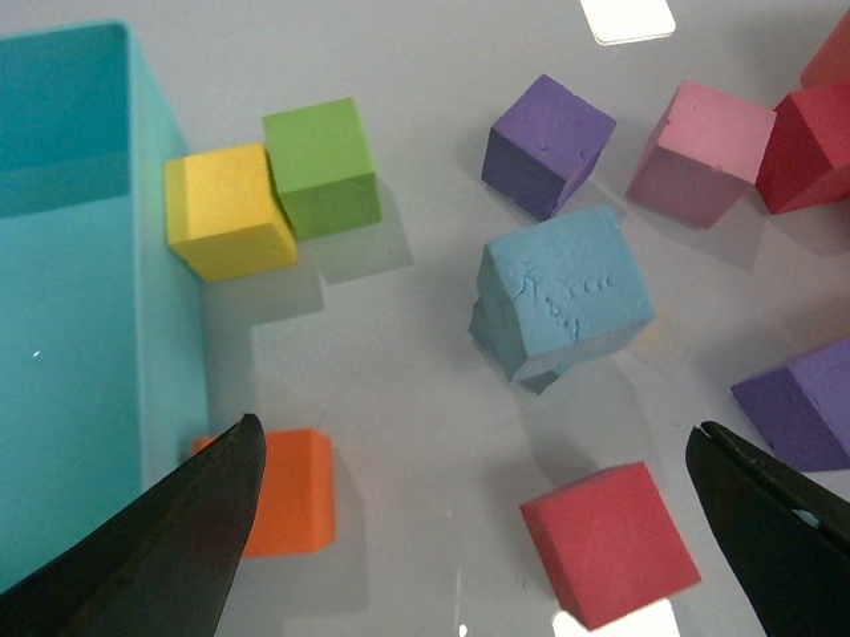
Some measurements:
### Measuring each object's horizontal distance from the right edge of the image, which is closer, the orange cube at (x=296, y=514) or the blue block at (x=565, y=299)?
The blue block.

### If a crop mistakenly cut the orange cube at (x=296, y=514) out of the photo, which half was removed, right or left?
Left.

### To push the blue block at (x=565, y=299) aside, should the gripper travel along the left or right part of the frame?
Right.

